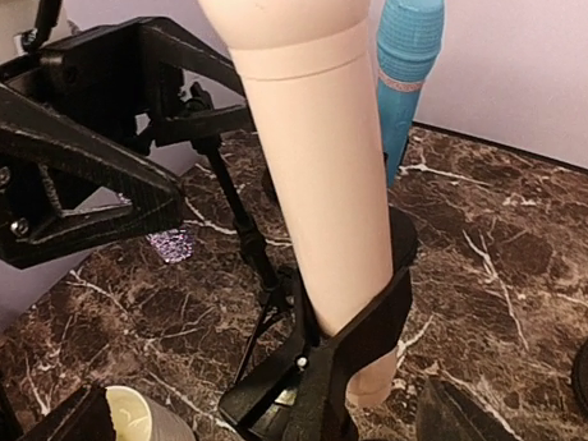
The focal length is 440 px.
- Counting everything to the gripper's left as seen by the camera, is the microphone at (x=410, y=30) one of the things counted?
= no
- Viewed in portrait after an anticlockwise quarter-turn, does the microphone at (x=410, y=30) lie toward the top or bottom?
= top
